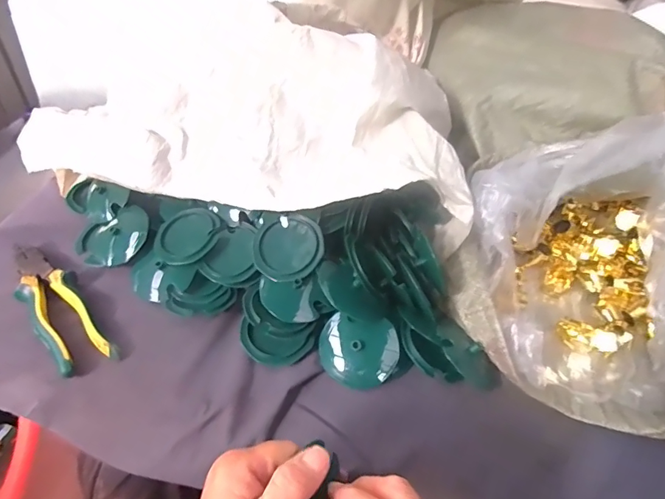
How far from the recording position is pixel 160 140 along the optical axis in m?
0.45

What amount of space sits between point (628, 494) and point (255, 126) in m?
0.47

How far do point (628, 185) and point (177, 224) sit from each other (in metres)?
0.52

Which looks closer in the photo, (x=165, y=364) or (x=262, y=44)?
(x=165, y=364)

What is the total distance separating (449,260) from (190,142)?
304 millimetres

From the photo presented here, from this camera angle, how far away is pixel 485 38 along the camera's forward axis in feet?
2.23

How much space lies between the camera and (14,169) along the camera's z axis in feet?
4.40

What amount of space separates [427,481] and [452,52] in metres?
0.60

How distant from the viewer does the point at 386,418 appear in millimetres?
399

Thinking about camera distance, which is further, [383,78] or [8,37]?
[8,37]

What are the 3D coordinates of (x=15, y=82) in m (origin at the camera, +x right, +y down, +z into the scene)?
(-1.115, -0.588, 1.430)

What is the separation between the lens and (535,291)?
53.6 centimetres

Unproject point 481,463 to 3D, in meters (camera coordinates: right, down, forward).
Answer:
(0.125, 0.181, 0.385)

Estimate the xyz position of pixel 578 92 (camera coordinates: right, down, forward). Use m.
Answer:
(0.318, -0.205, 0.606)

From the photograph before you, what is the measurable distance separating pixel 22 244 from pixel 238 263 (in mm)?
263

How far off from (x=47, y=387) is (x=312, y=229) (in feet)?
1.01

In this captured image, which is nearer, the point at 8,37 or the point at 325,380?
the point at 325,380

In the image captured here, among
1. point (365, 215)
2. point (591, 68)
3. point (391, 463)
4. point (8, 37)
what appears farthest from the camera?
point (8, 37)

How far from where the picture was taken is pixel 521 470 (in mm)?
385

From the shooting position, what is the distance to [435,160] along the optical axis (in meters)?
0.47

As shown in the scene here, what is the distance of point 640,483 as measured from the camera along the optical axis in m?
0.39

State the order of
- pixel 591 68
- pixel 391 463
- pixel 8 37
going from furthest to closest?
pixel 8 37 → pixel 591 68 → pixel 391 463

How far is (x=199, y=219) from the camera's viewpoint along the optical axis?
1.599 feet
